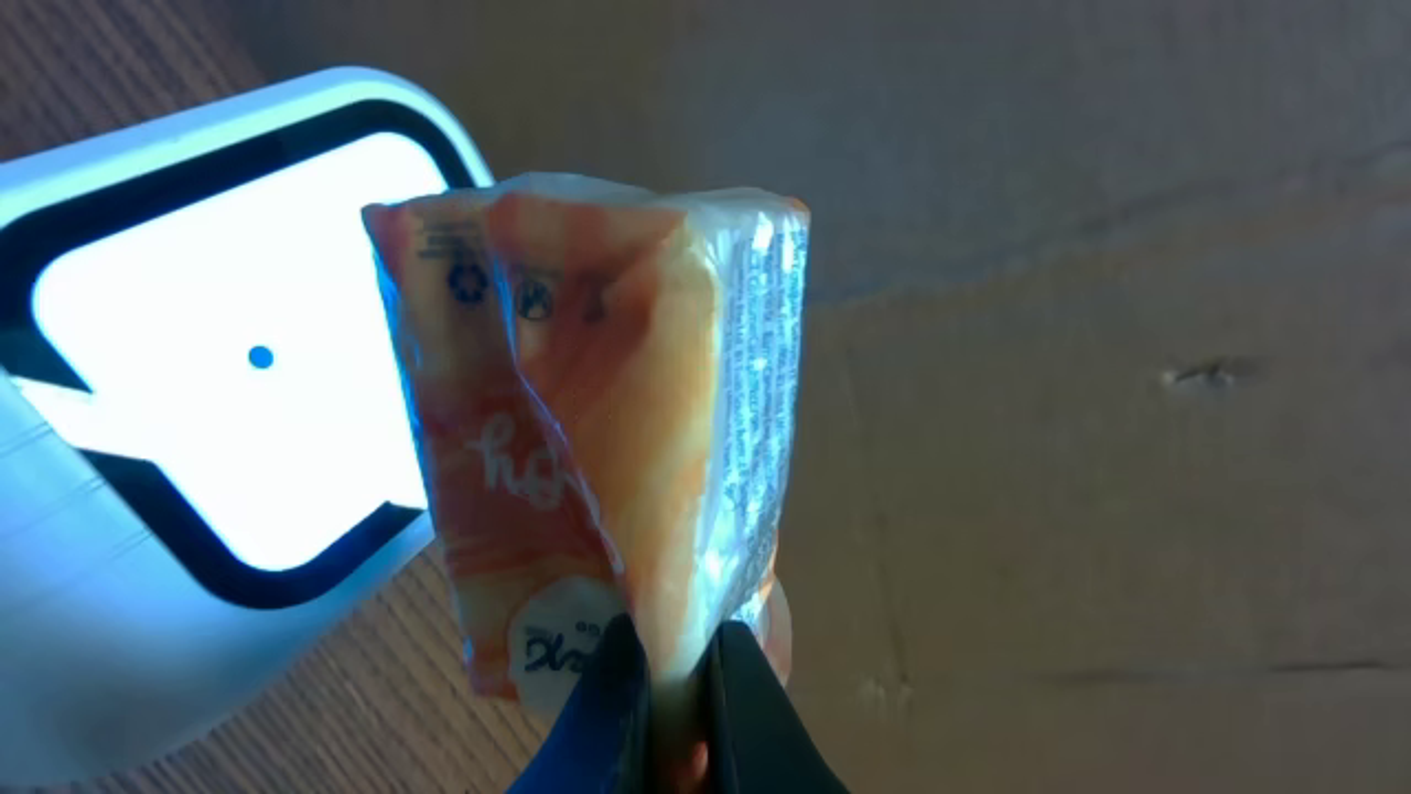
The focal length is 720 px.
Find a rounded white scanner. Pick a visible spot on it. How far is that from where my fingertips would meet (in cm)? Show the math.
Where the fingertips would meet: at (697, 656), depth ≈ 9.5 cm
Rounded white scanner: at (212, 497), depth ≈ 11.4 cm
Ahead = object depth − fingertip depth = 11.4 − 9.5 = 1.9 cm
Right of the fingertips ≈ -7.8 cm
Down from the fingertips ≈ -1.8 cm
Straight-line distance = √(ahead² + right² + down²) = √(1.9² + (-7.8)² + (-1.8)²) = 8.2 cm
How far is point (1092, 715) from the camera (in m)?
0.228
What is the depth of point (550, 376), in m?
0.077
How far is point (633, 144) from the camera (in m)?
0.202
